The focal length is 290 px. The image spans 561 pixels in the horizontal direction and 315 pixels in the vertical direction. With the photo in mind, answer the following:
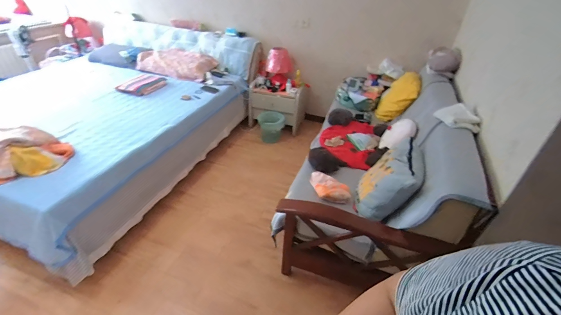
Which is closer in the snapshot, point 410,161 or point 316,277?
point 410,161

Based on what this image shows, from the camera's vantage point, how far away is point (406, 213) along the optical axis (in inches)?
47.53

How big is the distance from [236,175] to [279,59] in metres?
1.104

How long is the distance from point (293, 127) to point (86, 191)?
1765mm

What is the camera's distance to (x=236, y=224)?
1927 millimetres

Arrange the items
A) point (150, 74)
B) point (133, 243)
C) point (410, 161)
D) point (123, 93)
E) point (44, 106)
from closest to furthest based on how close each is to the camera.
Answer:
point (410, 161) → point (133, 243) → point (44, 106) → point (123, 93) → point (150, 74)

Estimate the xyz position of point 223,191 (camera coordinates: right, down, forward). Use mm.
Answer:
(-430, 256, 2152)

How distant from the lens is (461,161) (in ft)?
4.029

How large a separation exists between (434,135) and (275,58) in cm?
165.8

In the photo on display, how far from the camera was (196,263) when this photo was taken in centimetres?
167.2

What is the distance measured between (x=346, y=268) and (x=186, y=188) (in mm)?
1333

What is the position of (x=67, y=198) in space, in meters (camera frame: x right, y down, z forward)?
(-1.050, 0.201, 1.405)

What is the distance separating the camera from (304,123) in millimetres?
2866

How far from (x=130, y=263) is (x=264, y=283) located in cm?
76.9

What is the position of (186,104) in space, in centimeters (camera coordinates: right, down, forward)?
(-74.6, -42.2, 227.0)

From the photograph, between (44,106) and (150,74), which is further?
(150,74)

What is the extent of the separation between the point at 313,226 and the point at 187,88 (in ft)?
5.804

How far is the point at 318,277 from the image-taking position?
4.987 ft

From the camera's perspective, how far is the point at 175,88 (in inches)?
97.52

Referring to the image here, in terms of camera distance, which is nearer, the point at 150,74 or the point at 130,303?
the point at 130,303

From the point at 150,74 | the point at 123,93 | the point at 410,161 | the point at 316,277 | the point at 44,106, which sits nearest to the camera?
the point at 410,161

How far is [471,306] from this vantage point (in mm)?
217

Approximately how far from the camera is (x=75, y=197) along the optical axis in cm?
144.1
